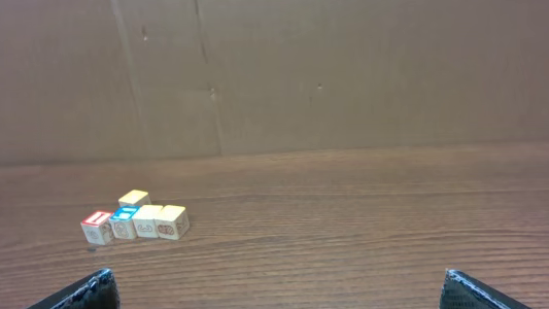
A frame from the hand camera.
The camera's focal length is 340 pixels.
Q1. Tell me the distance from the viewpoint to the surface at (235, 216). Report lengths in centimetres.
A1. About 45.4 cm.

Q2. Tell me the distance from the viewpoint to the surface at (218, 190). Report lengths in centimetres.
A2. About 52.6 cm.

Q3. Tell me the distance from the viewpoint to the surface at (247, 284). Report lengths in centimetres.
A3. About 33.9 cm.

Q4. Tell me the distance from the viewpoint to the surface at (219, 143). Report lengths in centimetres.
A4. About 64.4 cm.

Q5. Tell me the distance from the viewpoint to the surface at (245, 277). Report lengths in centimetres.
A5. About 34.8 cm.

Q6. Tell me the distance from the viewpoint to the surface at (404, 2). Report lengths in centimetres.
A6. About 51.3 cm.

